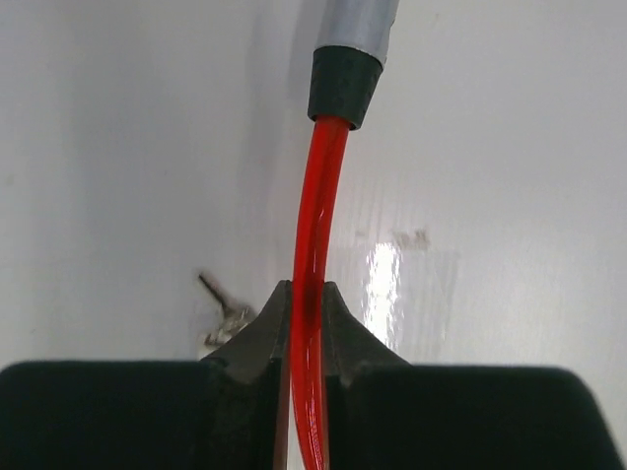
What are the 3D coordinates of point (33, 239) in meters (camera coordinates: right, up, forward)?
(-0.128, -0.002, 0.173)

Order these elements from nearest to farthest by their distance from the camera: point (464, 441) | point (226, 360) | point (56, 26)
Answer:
1. point (464, 441)
2. point (226, 360)
3. point (56, 26)

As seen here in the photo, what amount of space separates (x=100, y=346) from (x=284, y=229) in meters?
0.107

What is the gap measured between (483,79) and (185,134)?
0.131m

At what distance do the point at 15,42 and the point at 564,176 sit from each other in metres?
0.243

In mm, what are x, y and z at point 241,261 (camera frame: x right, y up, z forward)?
(-34, -12, 178)

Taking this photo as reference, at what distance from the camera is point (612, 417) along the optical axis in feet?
0.658

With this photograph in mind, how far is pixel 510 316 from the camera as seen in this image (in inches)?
7.36

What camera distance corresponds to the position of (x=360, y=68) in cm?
11.2

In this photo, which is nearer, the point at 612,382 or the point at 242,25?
the point at 242,25

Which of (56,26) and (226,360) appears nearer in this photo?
(226,360)

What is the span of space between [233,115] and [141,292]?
92 millimetres

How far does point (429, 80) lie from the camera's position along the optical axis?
0.164 metres

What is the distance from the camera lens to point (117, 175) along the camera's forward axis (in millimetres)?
168

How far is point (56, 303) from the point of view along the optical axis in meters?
0.179

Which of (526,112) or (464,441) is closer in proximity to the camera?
(464,441)

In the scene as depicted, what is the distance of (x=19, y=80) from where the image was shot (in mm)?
160

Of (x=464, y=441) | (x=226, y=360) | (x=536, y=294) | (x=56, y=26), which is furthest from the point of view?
(x=536, y=294)

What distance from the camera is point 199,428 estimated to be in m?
0.031

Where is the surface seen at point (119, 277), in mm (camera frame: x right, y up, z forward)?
(-90, -20, 178)

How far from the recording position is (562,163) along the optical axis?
0.566 feet

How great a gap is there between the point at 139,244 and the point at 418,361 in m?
0.145

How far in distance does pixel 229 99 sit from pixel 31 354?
0.155 meters
